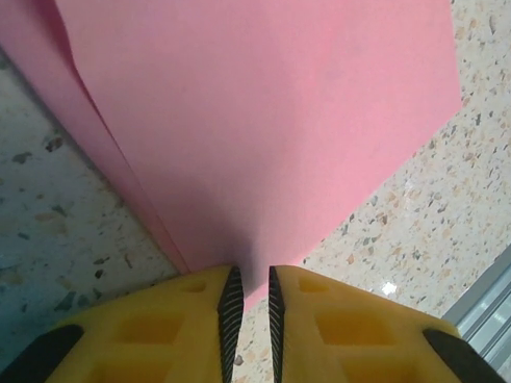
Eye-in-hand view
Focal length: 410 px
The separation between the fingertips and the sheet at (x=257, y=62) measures 50 millimeters.
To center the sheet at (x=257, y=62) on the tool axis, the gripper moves 1 millimeter right and 50 millimeters up.
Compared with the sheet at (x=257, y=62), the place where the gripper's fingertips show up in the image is lower.
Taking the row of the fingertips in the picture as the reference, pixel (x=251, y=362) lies below it.
